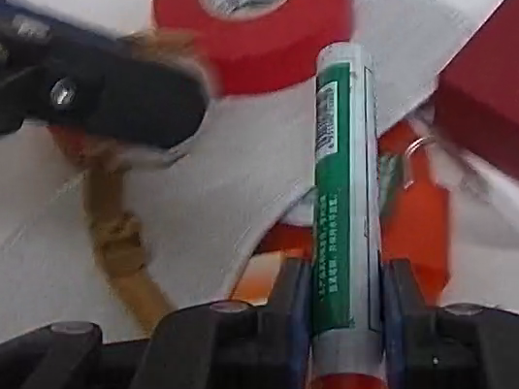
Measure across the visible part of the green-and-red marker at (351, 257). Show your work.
True span ≈ 1.3 cm
Edges: (313, 256), (380, 258)
Apparent span = sqrt((380 - 313)^2 + (258 - 256)^2) = 67 px
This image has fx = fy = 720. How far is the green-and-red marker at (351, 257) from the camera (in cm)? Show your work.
Distance from the camera = focal length * true span / apparent span = 720 * 1.3 / 67 = 14.0 cm
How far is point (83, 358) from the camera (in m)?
0.08
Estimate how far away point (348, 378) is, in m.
0.12
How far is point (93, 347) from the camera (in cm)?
8.3
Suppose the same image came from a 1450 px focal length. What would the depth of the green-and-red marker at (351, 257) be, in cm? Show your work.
Distance from the camera = focal length * true span / apparent span = 1450 * 1.3 / 67 = 28.1 cm
